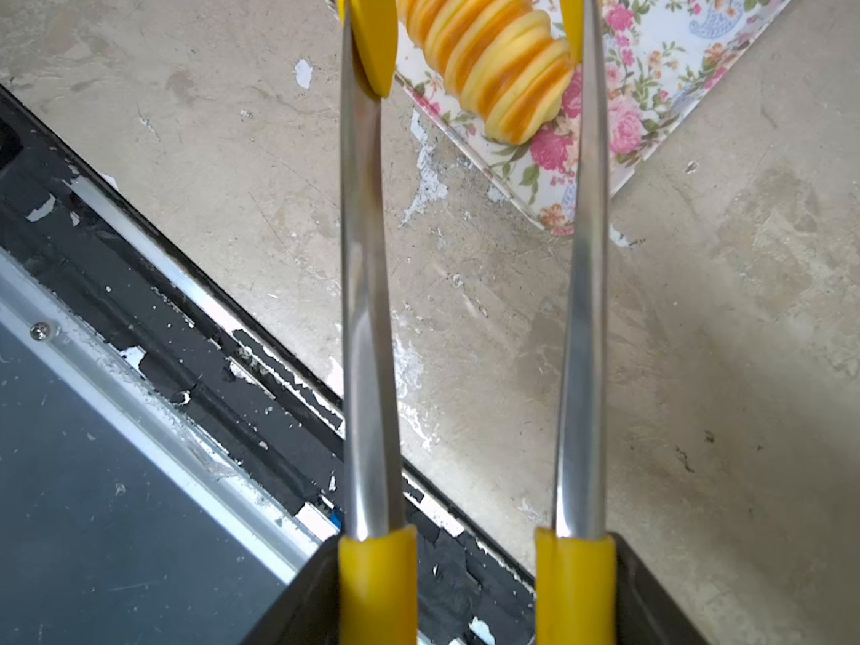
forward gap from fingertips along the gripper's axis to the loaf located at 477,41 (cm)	20
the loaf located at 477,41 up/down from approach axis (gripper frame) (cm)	up 11
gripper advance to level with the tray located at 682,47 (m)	0.26
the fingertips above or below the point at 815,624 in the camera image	above
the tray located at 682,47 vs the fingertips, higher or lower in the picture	higher
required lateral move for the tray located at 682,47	right
